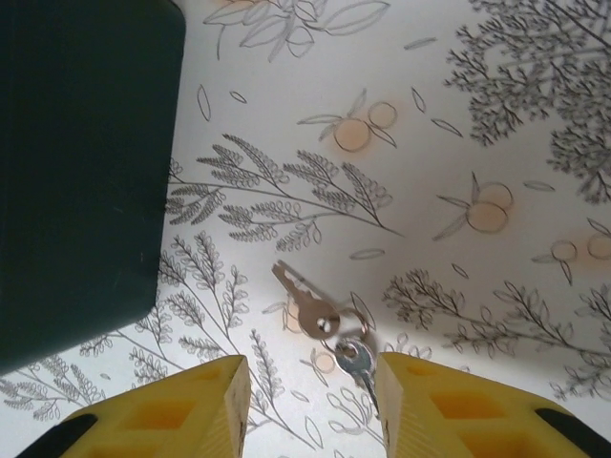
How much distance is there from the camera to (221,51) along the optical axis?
131 millimetres

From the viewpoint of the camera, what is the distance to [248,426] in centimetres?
13.6

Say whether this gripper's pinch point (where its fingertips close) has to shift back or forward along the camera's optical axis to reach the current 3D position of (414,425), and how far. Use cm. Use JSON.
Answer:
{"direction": "back", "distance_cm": 2.9}

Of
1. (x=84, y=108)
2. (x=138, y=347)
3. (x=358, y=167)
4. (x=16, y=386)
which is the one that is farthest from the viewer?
(x=16, y=386)

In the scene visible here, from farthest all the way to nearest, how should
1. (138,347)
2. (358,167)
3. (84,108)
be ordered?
1. (138,347)
2. (358,167)
3. (84,108)

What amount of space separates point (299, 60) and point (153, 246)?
8.4 cm

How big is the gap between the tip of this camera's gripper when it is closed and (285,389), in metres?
0.045

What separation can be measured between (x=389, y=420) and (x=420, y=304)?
0.043 m

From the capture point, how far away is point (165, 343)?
5.70 inches

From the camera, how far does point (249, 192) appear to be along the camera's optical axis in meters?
0.131

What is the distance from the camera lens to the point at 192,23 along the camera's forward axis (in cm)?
13.4

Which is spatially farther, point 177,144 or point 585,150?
point 177,144

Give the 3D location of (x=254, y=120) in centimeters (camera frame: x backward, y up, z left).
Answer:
(-12.9, 3.7, 1.9)

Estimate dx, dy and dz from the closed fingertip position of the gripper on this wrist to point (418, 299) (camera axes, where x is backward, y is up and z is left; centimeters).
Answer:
(-2.3, 1.4, -3.3)

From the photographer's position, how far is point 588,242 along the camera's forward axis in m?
0.103

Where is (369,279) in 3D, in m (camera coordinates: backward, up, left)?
(-0.121, -0.016, -0.020)

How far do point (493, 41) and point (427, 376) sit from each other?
9.4cm

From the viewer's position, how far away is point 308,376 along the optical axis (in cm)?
12.9

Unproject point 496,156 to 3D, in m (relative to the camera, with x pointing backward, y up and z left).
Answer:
(-0.108, 0.021, -0.055)

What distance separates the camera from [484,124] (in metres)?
0.108

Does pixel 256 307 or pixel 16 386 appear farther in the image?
pixel 16 386

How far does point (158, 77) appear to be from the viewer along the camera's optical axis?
124 millimetres

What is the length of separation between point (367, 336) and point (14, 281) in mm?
98

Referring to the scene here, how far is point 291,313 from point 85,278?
65 mm

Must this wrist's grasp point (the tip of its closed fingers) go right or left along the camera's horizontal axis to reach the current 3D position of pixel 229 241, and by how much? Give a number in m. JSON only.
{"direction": "left", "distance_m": 0.029}

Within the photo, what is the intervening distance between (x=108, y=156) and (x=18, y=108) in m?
0.029

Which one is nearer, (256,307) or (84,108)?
(84,108)
